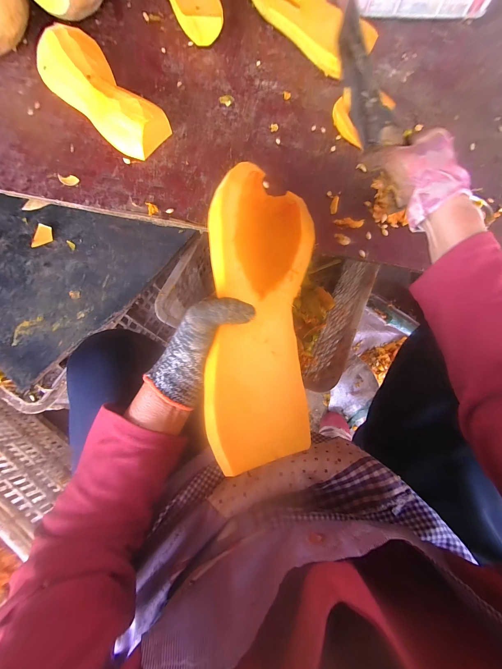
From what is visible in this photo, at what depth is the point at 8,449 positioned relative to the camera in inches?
19.77

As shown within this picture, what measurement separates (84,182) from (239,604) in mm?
583

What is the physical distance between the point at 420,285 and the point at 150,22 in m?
0.785

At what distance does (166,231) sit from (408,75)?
60.0cm

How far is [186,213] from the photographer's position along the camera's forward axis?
40.2 cm

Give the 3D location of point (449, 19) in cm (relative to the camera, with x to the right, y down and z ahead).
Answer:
(45.7, -72.7, 56.3)

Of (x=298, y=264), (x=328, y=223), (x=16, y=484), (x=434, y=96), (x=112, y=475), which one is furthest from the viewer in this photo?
(x=434, y=96)

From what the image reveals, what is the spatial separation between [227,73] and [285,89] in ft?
0.408

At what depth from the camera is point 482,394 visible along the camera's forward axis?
0.769 ft

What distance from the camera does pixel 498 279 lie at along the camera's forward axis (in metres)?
0.231

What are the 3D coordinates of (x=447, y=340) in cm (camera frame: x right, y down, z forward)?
(21.8, 0.6, 27.2)

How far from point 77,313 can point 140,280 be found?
120mm

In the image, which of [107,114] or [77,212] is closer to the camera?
[107,114]

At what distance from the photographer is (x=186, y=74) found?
1.621ft

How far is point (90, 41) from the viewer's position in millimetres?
463

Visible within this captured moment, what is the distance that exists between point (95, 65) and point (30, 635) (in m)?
0.757

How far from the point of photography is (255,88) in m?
0.490

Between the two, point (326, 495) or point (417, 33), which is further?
point (417, 33)

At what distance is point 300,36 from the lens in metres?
0.508

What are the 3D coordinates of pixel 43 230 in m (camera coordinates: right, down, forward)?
(-0.384, -0.194, 0.453)

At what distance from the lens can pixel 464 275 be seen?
248 mm

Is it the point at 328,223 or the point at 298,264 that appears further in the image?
the point at 328,223

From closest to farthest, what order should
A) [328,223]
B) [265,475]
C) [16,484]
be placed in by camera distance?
1. [265,475]
2. [328,223]
3. [16,484]
